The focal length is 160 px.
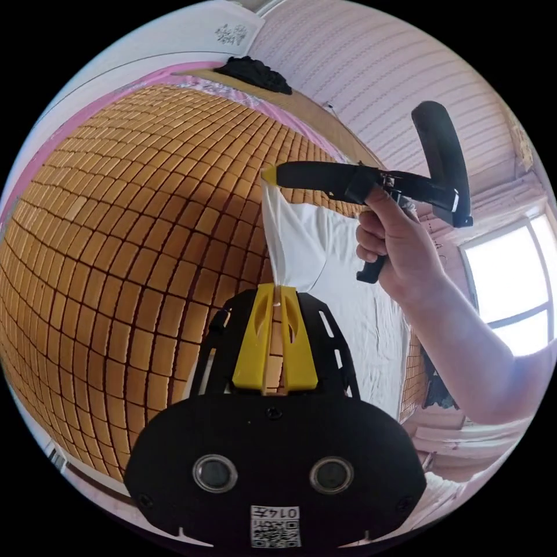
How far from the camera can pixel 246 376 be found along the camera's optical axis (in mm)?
62

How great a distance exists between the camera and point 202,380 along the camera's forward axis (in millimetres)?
60

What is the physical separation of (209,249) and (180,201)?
81 mm

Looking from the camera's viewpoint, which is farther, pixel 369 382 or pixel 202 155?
pixel 369 382

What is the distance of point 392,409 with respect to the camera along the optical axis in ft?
1.091

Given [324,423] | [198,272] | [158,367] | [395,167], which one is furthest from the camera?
[395,167]

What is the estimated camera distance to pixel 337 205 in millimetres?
366

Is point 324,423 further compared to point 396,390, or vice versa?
point 396,390

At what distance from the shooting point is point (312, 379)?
61mm

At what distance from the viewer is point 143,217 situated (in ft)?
0.474

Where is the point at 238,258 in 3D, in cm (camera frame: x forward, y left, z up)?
(20.1, 5.5, 3.3)

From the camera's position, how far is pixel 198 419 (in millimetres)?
40

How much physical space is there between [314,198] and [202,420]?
373 millimetres

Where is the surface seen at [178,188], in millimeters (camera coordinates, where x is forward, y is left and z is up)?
(174, 141, 131)

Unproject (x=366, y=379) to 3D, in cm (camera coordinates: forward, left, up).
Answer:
(28.4, -17.8, -19.8)

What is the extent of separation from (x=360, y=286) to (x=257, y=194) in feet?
0.899

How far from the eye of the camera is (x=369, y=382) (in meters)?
0.287

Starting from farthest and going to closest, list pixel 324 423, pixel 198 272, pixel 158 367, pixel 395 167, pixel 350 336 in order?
pixel 395 167 > pixel 350 336 > pixel 198 272 > pixel 158 367 > pixel 324 423

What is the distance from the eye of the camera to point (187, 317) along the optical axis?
15.3cm

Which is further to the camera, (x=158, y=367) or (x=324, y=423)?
(x=158, y=367)

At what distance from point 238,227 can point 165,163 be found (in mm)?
164

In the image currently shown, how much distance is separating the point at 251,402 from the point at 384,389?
1.463 feet

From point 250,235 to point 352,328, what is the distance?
0.242 meters
